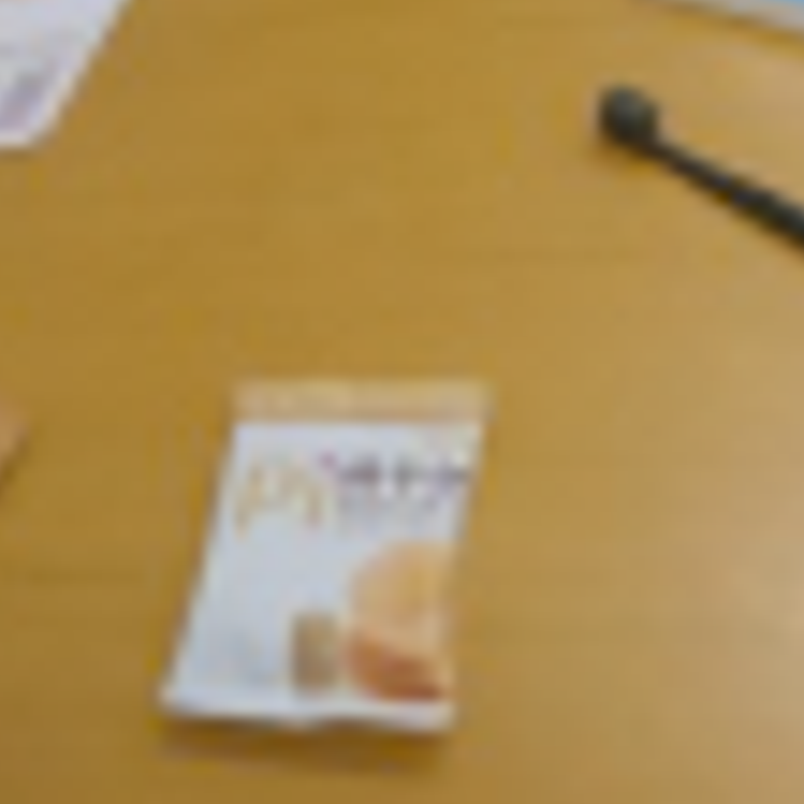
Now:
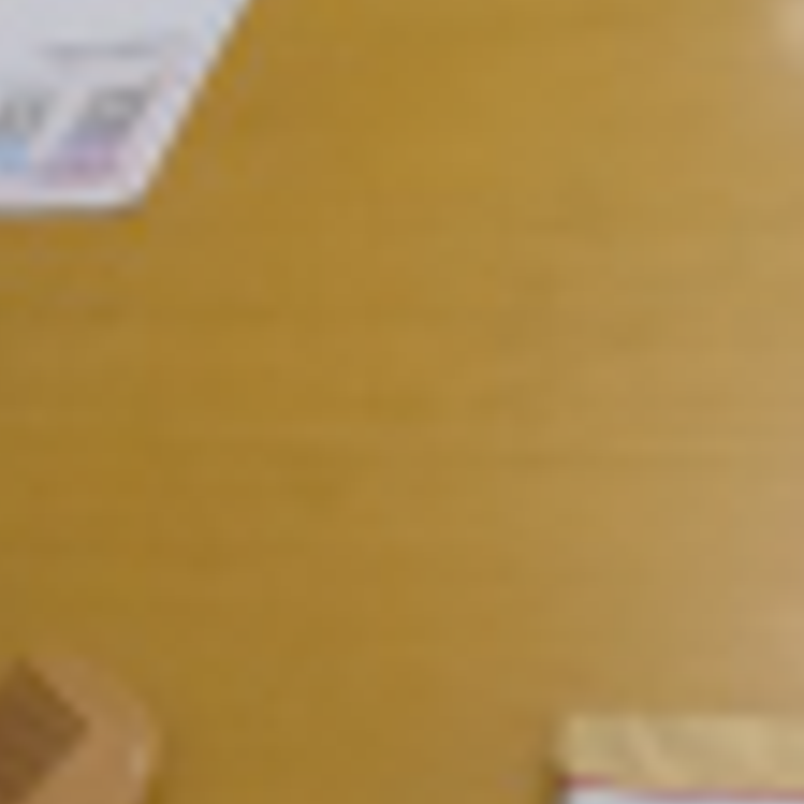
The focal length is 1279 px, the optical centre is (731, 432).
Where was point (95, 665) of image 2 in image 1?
out of view
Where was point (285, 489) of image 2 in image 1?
[112, 291]
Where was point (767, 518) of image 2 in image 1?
[386, 287]
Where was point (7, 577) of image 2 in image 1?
out of view
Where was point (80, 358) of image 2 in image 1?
[0, 232]
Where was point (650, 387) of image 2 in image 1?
[332, 220]
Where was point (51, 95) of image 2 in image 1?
out of view
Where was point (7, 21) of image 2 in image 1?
out of view
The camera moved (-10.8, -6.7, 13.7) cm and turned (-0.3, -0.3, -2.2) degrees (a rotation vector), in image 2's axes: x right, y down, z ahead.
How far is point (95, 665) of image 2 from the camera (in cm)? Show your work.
Same point in image 1: out of view, so can't triangulate
Depth by eye ≈ 21.5 cm
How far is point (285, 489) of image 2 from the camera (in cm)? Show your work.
Same point in image 1: (112, 291)
Lens distortion: too large to triangulate
Depth by eye ≈ 24.3 cm
